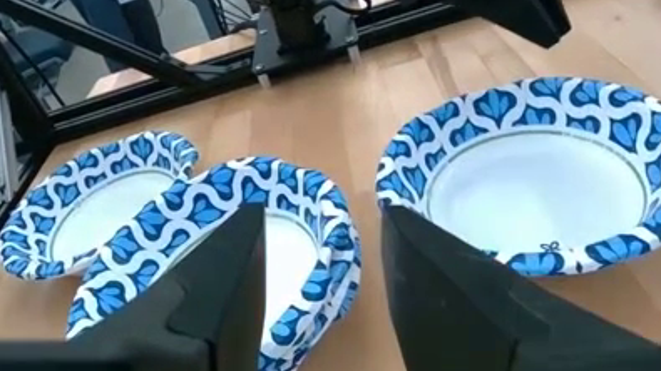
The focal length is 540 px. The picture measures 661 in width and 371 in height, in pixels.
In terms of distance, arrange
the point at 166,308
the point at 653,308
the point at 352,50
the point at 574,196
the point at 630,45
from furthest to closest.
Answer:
the point at 352,50 → the point at 630,45 → the point at 574,196 → the point at 653,308 → the point at 166,308

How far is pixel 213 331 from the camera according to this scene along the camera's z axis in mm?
59

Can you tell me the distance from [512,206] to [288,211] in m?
0.149

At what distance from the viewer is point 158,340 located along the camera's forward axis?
5.7 centimetres

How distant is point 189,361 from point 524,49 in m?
0.536

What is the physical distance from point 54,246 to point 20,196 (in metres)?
0.167

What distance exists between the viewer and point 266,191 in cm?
38.2

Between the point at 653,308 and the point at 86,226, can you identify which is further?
the point at 86,226

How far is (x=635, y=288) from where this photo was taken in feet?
1.001

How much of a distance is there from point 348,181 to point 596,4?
0.330m

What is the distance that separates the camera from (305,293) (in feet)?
0.839

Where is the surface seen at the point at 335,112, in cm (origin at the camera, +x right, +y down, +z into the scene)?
(0.4, -7.4, 53.8)

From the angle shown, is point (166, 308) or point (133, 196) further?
point (133, 196)

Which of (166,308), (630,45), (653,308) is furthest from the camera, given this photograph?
(630,45)

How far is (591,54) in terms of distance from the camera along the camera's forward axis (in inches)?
19.20

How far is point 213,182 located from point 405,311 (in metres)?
0.309

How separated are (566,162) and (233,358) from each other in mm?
340

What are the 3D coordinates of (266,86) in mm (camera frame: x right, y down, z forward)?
(-76, -118, 625)

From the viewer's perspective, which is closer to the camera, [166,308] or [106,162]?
[166,308]

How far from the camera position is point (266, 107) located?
591 mm

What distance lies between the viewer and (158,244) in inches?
14.84

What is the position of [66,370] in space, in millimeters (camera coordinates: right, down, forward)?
(-16, 11, 33)

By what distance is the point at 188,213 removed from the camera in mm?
387
